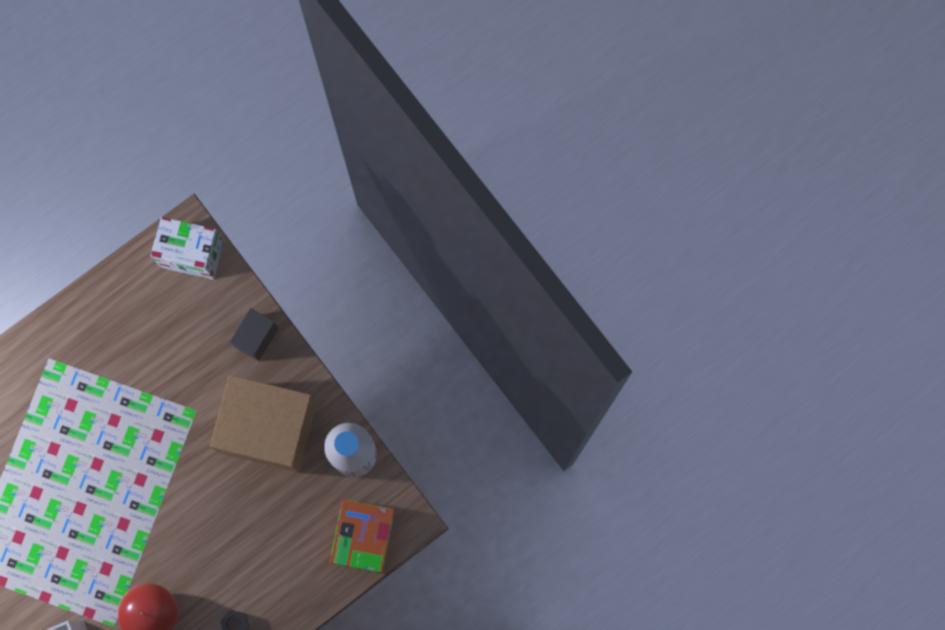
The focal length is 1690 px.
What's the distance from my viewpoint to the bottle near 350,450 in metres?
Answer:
2.08
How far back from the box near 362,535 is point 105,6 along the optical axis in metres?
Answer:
0.85
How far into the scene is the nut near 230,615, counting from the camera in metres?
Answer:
2.17
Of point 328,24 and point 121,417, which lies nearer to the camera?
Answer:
point 328,24
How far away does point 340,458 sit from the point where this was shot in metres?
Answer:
2.10
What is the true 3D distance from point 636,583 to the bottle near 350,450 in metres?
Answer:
0.91
